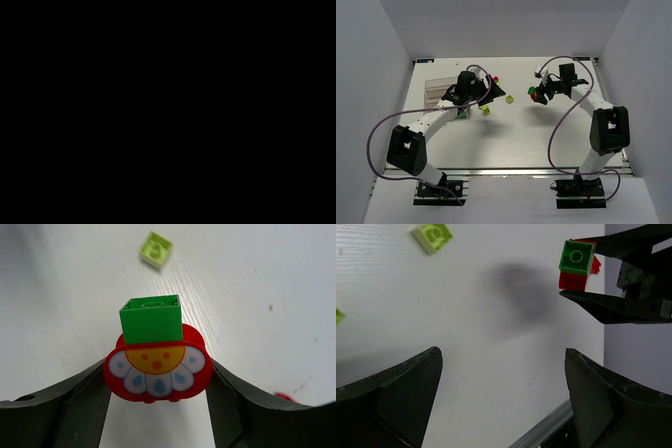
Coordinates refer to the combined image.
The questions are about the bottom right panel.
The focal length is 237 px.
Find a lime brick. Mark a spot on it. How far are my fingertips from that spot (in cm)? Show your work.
Where the fingertips would meet: at (501, 352), depth ≈ 14.9 cm
Lime brick: at (432, 233), depth ≈ 27.0 cm
Ahead = object depth - fingertip depth = 27.0 - 14.9 = 12.1 cm
Right of the fingertips ≈ -8.5 cm
Down from the fingertips ≈ -12.4 cm
Straight-line distance = sqrt(ahead^2 + right^2 + down^2) = sqrt(12.1^2 + (-8.5)^2 + (-12.4)^2) = 19.3 cm
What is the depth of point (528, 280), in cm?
42.6
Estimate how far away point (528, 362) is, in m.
0.454
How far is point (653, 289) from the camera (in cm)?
25.7
